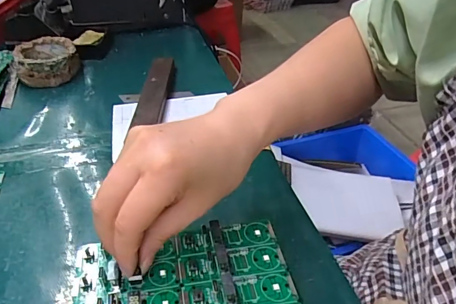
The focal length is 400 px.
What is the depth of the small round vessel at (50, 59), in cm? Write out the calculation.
Opposite edges: (12, 62), (80, 62)
Physical size ≈ 9.7 cm
Apparent size = 80 - 12 = 68 px
Depth = focal length * physical size / apparent size = 400 * 9.7 / 68 = 57.1 cm
